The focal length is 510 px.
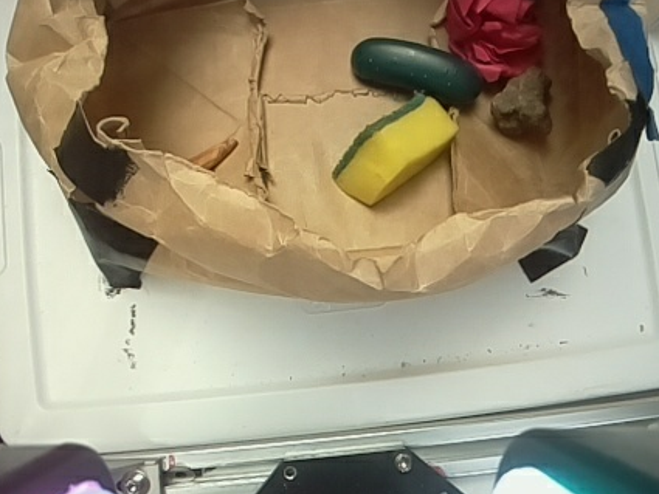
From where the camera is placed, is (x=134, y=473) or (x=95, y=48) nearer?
(x=95, y=48)

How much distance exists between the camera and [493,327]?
0.935 feet

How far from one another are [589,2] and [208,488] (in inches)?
11.33

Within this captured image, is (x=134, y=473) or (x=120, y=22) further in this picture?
(x=120, y=22)

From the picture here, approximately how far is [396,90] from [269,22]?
86 mm

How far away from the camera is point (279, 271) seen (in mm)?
172

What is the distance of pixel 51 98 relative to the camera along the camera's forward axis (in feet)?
0.59

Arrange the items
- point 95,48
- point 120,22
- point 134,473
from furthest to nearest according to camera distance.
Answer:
point 120,22 → point 134,473 → point 95,48

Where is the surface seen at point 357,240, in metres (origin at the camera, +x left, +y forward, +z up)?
(-0.015, 0.286, 0.004)

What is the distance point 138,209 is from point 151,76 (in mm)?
153

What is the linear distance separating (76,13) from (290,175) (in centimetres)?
13.1

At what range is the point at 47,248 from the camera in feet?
0.92

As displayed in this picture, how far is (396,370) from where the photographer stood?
0.28 metres

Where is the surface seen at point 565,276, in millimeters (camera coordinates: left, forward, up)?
(-132, 293, -16)

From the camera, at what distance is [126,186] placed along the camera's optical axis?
0.17 m

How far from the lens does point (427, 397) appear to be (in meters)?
0.28

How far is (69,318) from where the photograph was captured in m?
0.27

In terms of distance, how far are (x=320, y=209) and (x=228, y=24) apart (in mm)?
122

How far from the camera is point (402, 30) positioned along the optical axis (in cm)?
31.2

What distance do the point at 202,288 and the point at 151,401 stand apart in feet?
0.23

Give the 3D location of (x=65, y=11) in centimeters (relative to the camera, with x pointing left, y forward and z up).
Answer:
(10.6, 20.2, 9.6)

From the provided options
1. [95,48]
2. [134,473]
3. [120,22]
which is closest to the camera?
[95,48]
